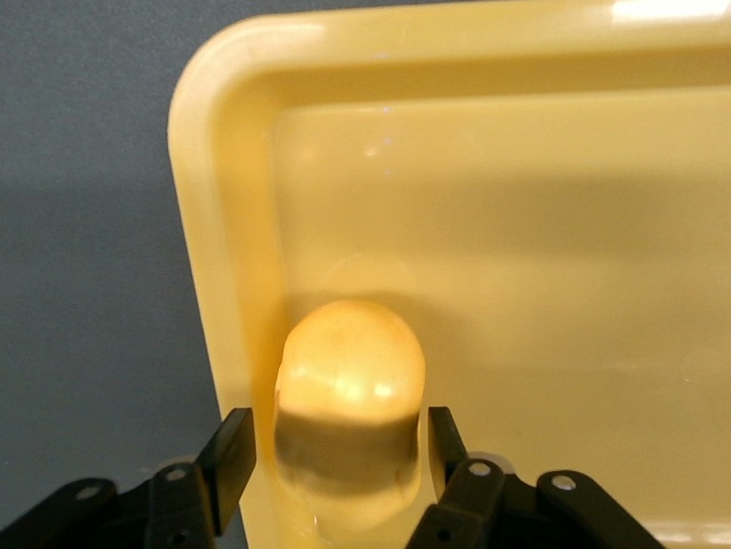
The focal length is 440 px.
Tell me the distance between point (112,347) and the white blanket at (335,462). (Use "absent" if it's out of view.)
absent
